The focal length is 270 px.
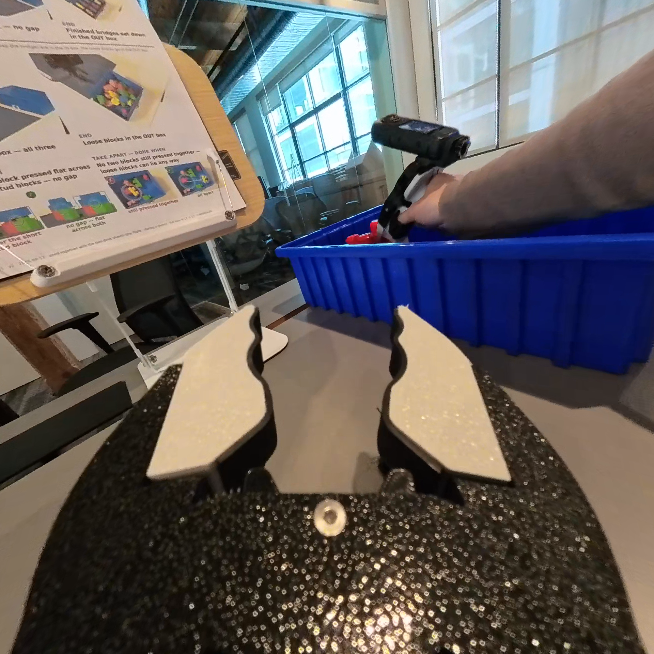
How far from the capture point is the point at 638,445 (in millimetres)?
149

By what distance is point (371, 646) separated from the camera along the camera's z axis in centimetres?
3.7

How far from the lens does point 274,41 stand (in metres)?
3.562

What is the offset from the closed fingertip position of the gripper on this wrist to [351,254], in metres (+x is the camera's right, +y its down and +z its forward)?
(0.027, -0.071, 0.161)

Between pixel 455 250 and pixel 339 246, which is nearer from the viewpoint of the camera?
pixel 455 250

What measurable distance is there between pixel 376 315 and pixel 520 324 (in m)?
0.159

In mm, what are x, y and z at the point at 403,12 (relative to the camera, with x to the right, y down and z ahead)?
(888, -3632, 3171)

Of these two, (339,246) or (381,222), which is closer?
(339,246)

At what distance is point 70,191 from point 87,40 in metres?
0.176

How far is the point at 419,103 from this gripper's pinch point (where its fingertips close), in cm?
465.2

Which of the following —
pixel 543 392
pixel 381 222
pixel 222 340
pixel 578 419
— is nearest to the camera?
pixel 222 340

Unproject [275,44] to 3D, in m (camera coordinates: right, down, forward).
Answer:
(-0.683, -3.746, 3.634)

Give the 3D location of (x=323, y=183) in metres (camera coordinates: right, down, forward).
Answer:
(-0.046, -2.043, 3.914)

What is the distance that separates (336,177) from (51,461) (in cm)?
445.5

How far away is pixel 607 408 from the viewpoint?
0.172m

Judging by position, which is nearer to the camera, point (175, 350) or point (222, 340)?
point (222, 340)

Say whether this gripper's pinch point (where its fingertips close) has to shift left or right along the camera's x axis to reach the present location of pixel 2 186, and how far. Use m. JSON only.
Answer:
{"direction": "left", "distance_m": 0.301}

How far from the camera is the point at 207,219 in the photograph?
1.097ft

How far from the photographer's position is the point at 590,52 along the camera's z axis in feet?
8.193

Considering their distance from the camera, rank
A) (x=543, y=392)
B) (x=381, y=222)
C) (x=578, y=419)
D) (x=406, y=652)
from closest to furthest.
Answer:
(x=406, y=652) < (x=578, y=419) < (x=543, y=392) < (x=381, y=222)

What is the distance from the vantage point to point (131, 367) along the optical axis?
43.5cm

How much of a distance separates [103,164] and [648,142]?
0.466 meters

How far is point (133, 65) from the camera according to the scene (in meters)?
0.320

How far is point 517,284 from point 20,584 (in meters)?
0.387

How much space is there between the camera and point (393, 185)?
12.751 ft

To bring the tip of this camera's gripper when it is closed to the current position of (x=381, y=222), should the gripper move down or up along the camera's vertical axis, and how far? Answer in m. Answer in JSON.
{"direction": "up", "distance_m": 0.150}

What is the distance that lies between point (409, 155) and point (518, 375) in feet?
14.034
